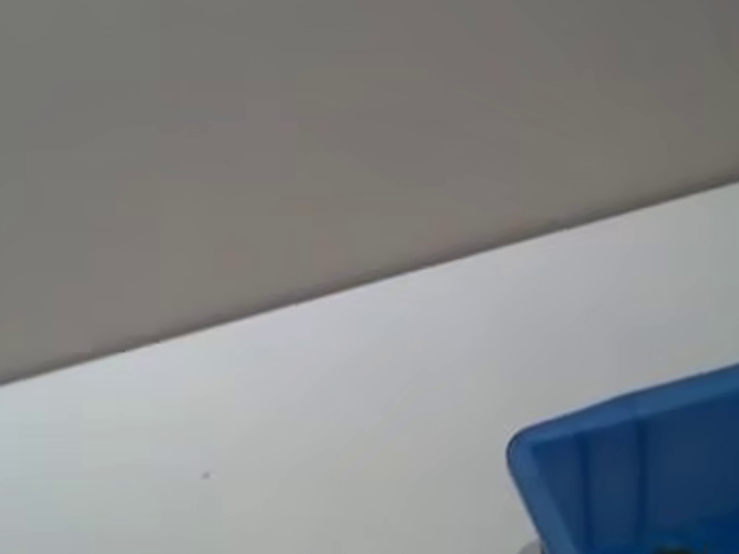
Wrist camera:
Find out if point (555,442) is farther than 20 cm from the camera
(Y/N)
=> Y.
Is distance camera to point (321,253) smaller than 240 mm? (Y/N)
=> N.
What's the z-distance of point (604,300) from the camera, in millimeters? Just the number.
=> 479
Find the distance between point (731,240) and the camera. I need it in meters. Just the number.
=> 0.507
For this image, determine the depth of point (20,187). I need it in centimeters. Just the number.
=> 47.4
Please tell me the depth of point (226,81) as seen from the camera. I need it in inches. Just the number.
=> 18.6
